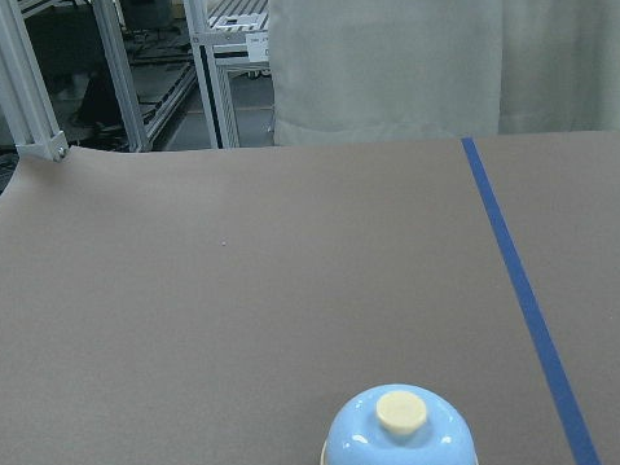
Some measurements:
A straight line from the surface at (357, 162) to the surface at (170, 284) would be 0.220 metres long.
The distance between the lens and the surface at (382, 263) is 0.409 metres.
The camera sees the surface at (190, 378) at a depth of 0.334 metres.
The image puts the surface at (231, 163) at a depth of 0.579 metres.
